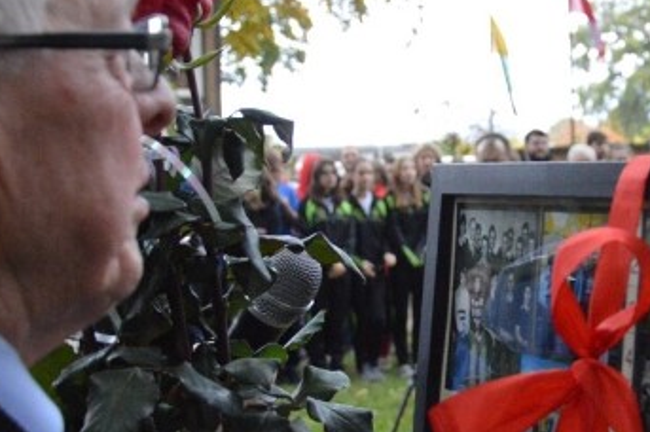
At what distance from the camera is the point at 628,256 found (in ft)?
3.83

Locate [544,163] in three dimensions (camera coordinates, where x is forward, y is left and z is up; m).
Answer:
(1.35, -0.23, 0.05)

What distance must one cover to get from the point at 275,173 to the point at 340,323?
11.6 feet

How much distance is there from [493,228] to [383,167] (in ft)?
39.7

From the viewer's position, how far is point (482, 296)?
57.1 inches

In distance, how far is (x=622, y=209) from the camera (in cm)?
117

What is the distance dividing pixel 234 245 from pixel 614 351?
2.96ft

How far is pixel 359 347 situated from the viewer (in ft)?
43.2

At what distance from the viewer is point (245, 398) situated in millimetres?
1959

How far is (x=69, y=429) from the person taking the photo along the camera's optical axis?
1986 millimetres

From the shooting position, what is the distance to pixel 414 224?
1364 cm

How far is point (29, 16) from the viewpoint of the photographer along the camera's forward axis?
47.9 inches

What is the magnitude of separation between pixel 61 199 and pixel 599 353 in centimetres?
51

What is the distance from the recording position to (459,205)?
5.03 feet

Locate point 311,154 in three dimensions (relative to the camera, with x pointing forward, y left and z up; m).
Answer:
(13.63, 0.12, 0.62)

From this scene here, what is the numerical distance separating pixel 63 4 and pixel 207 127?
723 mm

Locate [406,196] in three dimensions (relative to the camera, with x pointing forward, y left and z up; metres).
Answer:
(13.19, -0.81, 0.20)

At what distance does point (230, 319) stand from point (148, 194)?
30 centimetres
